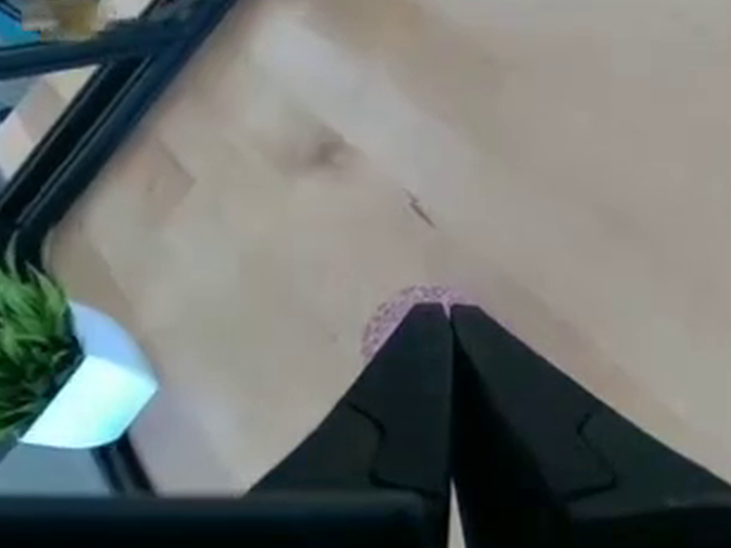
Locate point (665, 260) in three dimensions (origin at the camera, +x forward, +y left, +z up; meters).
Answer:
(0.352, -0.137, 0.006)

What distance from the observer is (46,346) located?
43.8 centimetres

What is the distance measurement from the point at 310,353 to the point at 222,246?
0.12 metres

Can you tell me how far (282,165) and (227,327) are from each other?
0.11 meters

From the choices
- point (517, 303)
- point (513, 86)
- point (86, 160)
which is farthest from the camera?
point (86, 160)

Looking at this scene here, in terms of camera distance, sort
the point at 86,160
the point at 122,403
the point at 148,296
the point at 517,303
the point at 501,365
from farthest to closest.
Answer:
1. the point at 86,160
2. the point at 148,296
3. the point at 122,403
4. the point at 517,303
5. the point at 501,365

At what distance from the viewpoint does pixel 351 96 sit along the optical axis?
1.650ft

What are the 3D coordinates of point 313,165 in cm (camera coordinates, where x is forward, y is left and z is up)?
(50.1, 3.4, 7.1)

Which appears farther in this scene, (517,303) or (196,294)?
(196,294)

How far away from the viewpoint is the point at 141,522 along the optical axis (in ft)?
0.12

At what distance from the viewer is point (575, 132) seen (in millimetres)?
400

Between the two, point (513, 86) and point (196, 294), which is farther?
point (196, 294)

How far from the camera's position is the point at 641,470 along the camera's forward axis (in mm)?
64

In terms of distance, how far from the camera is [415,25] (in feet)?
1.62

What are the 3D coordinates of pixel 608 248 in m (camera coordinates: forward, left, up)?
(0.369, -0.116, 0.012)

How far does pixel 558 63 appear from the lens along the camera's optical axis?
0.42 metres

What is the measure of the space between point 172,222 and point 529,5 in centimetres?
29.0

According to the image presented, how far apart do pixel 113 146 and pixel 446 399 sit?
60.6 centimetres

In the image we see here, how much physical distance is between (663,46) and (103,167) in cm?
44.6

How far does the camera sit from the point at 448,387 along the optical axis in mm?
80

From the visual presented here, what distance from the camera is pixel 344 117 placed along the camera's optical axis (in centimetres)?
50.0

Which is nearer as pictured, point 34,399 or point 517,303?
point 517,303

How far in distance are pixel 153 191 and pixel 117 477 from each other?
20.8cm
